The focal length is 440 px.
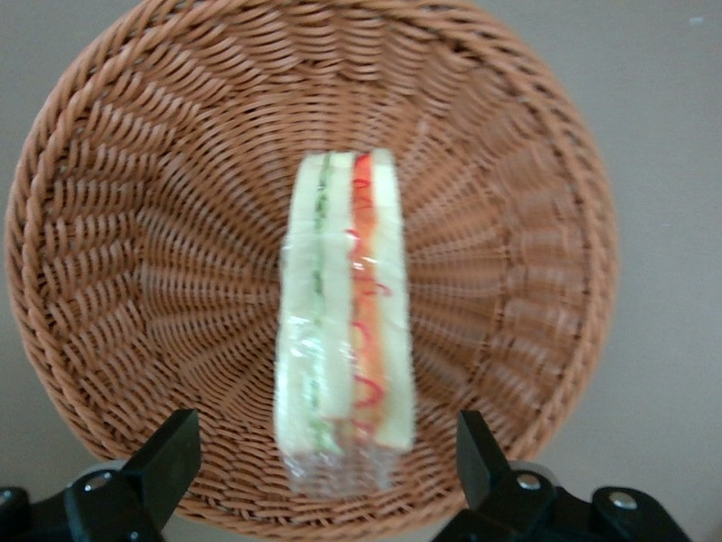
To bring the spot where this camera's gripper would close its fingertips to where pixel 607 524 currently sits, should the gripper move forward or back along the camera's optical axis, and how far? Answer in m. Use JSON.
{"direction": "back", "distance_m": 0.074}

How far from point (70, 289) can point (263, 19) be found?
16.3 cm

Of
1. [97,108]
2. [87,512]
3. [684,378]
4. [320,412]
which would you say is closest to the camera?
[87,512]

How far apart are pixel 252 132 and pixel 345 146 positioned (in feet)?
0.164

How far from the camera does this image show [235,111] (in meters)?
0.229

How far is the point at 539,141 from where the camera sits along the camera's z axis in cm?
20.4

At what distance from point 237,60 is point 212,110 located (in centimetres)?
3.1

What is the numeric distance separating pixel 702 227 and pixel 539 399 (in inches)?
5.79

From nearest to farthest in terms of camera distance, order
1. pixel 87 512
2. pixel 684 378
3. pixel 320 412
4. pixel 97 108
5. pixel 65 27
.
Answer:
pixel 87 512
pixel 320 412
pixel 97 108
pixel 65 27
pixel 684 378

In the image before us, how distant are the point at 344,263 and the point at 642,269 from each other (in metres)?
0.200

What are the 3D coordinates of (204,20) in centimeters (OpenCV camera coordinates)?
(-6.8, -10.9, 18.5)

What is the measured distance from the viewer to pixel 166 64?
19.6 centimetres

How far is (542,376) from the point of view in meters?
0.237

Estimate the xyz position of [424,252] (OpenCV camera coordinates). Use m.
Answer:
(0.035, -0.014, 0.250)

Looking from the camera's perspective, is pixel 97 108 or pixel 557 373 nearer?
pixel 97 108

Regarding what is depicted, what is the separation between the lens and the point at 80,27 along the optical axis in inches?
9.04

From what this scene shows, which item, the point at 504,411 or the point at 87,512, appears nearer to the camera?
the point at 87,512

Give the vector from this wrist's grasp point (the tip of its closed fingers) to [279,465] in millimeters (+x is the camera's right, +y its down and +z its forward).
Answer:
(-40, 64, 106)

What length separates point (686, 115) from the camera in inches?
9.65

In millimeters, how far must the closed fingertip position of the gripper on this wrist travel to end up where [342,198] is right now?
98

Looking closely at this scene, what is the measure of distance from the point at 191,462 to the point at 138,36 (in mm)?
171

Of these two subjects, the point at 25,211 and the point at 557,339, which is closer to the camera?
the point at 25,211

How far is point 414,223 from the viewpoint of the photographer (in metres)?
0.246

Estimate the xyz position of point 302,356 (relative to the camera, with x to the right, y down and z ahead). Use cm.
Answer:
(-2.2, 2.8, 15.7)

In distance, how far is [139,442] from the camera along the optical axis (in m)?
0.240

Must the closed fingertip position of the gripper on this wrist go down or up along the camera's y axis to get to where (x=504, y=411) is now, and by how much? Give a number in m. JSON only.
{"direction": "down", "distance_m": 0.024}

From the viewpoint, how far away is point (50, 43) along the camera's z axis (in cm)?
23.1
